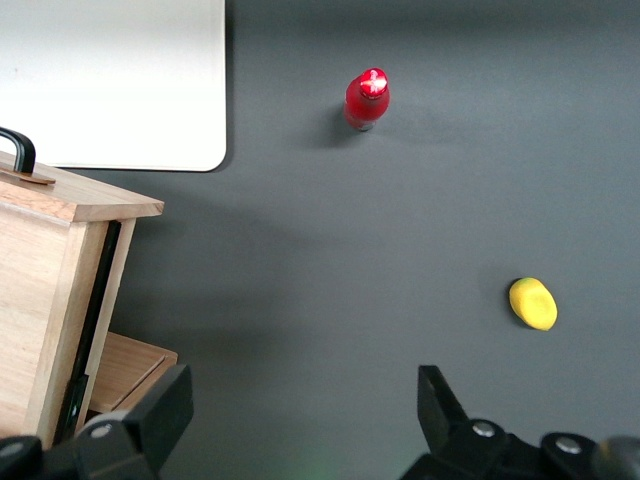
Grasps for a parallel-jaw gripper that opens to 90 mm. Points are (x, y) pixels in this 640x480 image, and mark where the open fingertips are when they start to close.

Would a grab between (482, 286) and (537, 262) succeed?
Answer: No

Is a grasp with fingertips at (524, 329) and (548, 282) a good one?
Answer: Yes

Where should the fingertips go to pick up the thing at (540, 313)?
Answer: [[523, 328], [535, 272]]

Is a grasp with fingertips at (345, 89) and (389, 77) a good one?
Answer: Yes

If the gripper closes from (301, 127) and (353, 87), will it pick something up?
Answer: No

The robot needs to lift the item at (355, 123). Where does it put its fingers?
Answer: [[340, 108], [401, 82]]

